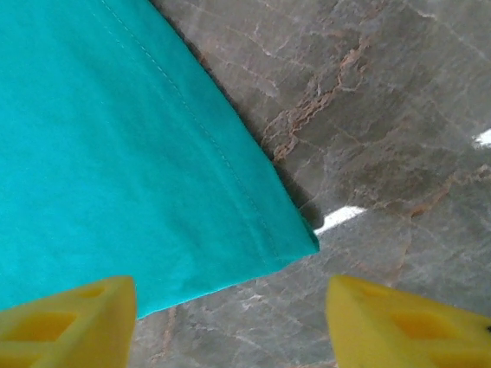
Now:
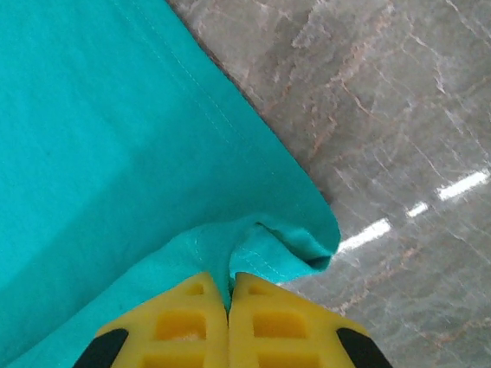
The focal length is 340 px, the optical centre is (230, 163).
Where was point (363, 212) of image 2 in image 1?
out of view
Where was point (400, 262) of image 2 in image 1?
[336, 79]
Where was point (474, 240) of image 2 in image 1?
[453, 15]
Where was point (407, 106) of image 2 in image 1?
out of view
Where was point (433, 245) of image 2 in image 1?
[385, 37]
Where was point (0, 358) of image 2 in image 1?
out of view
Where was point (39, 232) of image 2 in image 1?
out of view
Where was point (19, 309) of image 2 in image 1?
out of view
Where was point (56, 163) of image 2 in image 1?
out of view
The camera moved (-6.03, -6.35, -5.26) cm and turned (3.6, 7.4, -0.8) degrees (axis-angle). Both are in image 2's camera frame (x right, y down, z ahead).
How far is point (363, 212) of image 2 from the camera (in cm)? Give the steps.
In image 1: out of view, so can't triangulate
Depth ≈ 15.1 cm
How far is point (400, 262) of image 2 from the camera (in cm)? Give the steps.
In image 1: (336, 79)
Lens distortion: small
With the camera's turn undone = (336, 79) rotated by (-3.6, -7.4, 0.8) degrees = (289, 105)
Disparity in y = 105 − 262 = -157 px
Pixels from centre = 105 − 163 = -58 px
Depth = (focal length × move down − pixels from centre × move ahead) / disparity = (340 × (-6.35) − (-58) × (-5.26)) / (-157) = (-2159 − 305.08) / (-157) = -2464.08 / (-157) = 15.7 cm
